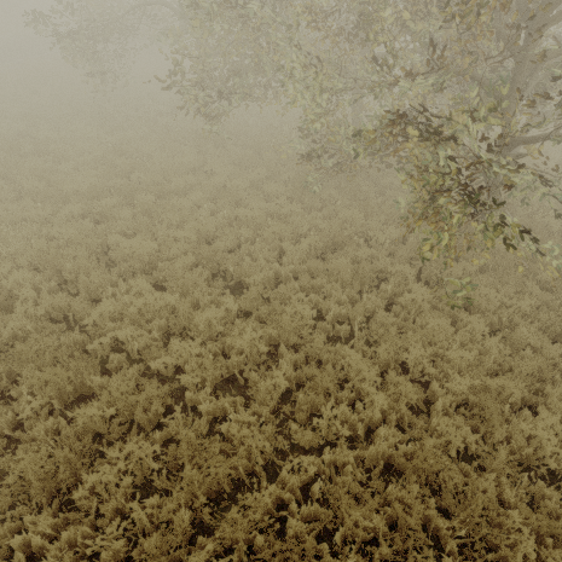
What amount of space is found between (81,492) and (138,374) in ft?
7.11

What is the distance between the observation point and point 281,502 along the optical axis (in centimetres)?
492

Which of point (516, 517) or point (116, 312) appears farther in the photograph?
point (116, 312)

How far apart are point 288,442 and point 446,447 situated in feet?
7.37

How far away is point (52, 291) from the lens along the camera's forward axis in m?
8.21

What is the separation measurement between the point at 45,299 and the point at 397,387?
21.7 feet

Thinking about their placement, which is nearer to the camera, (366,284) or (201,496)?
(201,496)

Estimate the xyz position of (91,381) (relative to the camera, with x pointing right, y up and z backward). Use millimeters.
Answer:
(-2890, -1545, -6267)

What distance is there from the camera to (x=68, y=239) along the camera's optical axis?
9.54 metres

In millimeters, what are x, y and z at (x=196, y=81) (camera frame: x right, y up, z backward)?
(-2536, 6134, -12081)

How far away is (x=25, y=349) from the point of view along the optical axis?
627cm

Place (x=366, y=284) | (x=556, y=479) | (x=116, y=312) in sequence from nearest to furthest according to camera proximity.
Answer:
1. (x=556, y=479)
2. (x=116, y=312)
3. (x=366, y=284)

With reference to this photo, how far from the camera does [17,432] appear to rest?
545 cm

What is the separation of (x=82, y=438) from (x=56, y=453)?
73cm

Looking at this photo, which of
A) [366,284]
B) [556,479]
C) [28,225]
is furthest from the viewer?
[28,225]

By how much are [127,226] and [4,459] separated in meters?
5.90

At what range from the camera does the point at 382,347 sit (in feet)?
20.9

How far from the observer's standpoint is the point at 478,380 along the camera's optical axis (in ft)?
18.7

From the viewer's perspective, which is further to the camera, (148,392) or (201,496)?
(148,392)

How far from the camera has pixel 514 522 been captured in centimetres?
426

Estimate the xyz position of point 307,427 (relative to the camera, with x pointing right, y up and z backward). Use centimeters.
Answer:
(41, -209, -554)

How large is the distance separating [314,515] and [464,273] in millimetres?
5881

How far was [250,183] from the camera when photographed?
12.3m
